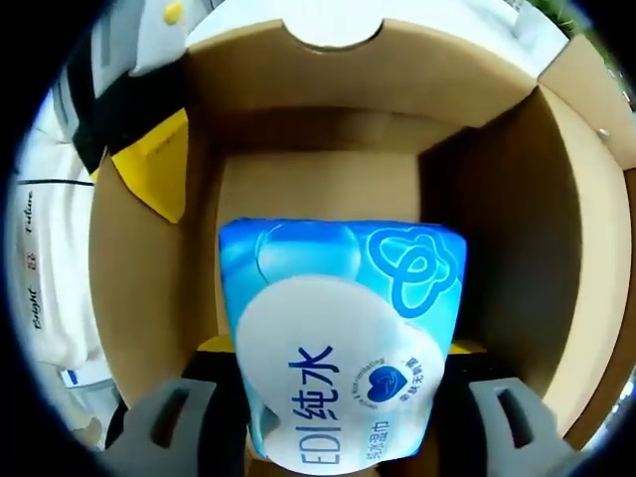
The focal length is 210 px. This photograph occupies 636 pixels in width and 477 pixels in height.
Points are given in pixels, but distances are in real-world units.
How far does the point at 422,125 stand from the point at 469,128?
0.02 m

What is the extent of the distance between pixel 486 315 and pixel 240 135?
153 mm

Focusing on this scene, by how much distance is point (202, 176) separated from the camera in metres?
0.10

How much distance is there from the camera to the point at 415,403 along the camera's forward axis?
6.1cm

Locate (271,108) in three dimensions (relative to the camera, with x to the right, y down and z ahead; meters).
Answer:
(-0.027, -0.056, 0.072)

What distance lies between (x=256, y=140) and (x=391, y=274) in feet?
0.33

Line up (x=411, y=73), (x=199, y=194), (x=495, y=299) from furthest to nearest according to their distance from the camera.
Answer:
(x=199, y=194) > (x=495, y=299) > (x=411, y=73)

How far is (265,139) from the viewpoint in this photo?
0.10m

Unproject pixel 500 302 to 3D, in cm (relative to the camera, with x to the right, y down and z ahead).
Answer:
(6.9, 2.5, 6.5)

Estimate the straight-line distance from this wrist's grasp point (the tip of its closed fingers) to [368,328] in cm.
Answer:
7.2

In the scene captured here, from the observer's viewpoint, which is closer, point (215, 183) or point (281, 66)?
point (281, 66)

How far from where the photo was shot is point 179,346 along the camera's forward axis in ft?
0.25

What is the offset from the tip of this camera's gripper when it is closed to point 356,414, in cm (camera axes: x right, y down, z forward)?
(-0.4, 0.9, -7.0)

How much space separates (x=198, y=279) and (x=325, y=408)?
9.5 centimetres

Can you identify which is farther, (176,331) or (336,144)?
(336,144)

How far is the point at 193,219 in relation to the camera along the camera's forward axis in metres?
0.10

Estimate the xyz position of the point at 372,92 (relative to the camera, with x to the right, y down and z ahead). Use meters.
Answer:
(0.013, -0.054, 0.060)

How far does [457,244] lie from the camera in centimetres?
7.3

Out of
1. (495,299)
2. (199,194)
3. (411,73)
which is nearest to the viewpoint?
(411,73)

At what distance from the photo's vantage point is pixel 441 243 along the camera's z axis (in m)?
0.07

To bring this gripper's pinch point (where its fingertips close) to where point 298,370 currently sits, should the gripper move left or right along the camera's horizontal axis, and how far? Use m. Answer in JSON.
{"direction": "left", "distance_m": 0.023}

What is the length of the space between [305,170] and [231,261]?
73 mm

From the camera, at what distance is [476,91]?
46 millimetres

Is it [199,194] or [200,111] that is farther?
[199,194]

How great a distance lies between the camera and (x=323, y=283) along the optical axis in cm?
6.2
